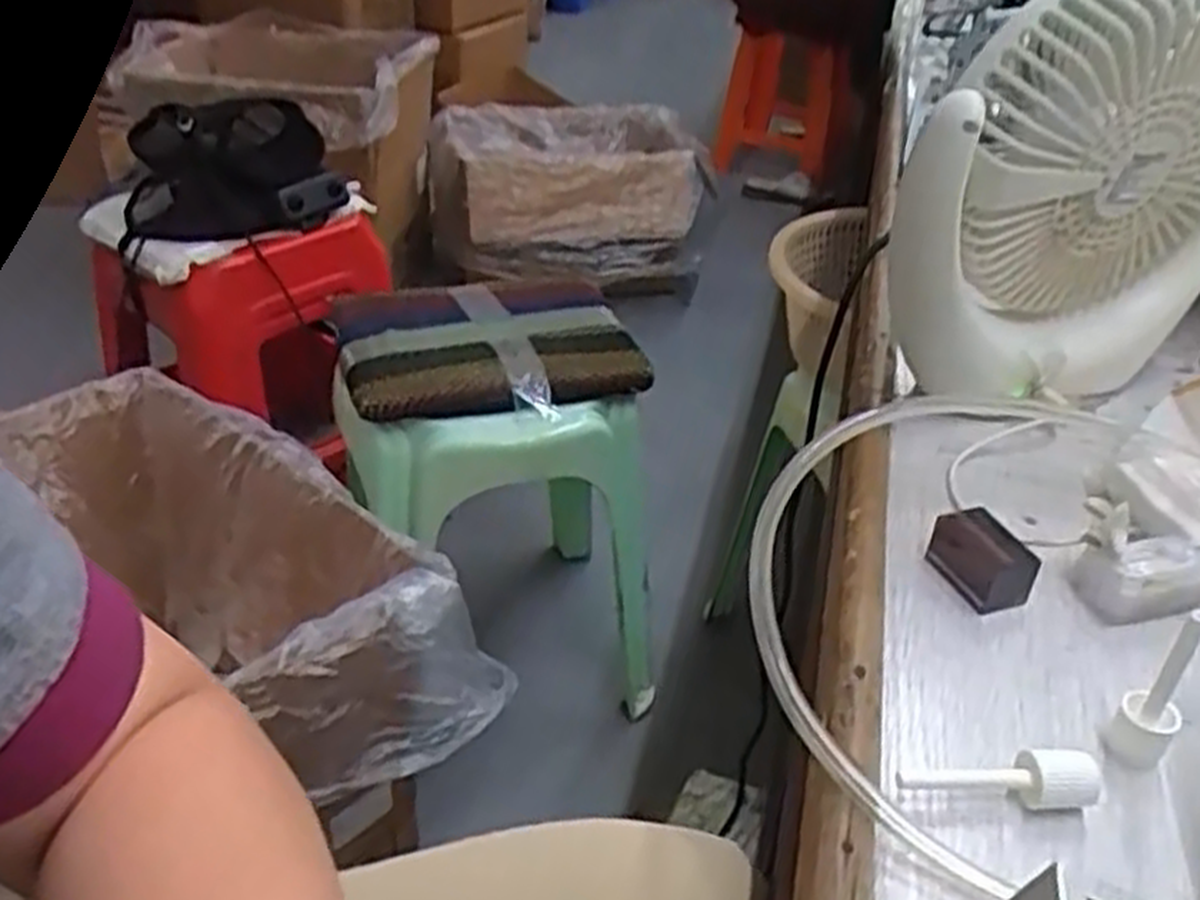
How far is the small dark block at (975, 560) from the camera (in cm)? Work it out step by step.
Opposite edges: (936, 519), (1026, 601)
True span ≈ 5.1 cm
Span in pixels = √((1026 - 936)² + (601 - 519)²) = 122 px
Focal length ≈ 1040 px
Distance from the camera = focal length × true span / span in pixels = 1040 × 5.1 / 122 = 43.5 cm
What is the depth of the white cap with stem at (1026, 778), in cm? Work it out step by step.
Opposite edges: (896, 779), (1101, 779)
True span ≈ 6.7 cm
Span in pixels = 1101 - 896 = 205 px
Distance from the camera = focal length × true span / span in pixels = 1040 × 6.7 / 205 = 34.0 cm
